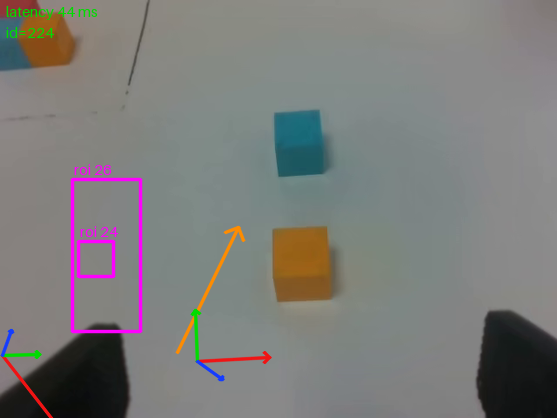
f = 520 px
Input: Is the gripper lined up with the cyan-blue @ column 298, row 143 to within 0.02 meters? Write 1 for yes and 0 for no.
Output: 0
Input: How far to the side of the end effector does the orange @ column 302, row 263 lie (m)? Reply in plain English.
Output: 0.014 meters to the right or so.
